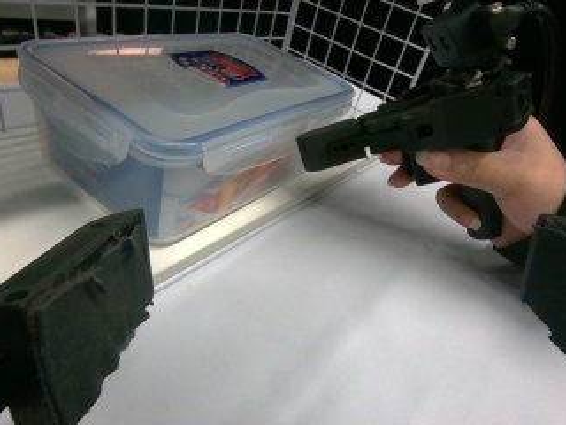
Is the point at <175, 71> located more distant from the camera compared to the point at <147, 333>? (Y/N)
Y.

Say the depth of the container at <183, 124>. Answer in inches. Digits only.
7.7

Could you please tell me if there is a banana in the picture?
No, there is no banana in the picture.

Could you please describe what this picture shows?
A hand holds a black gripper device with a trigger-style handle beside a clear, blue-rimmed plastic container, with a white wire grid behind and dark gripper jaws at the edges of the view.

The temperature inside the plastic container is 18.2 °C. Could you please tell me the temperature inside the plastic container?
The temperature inside the plastic container is 18.2 °C.

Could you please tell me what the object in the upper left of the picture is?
It is a clear plastic storage container with a blue-rimmed lid.

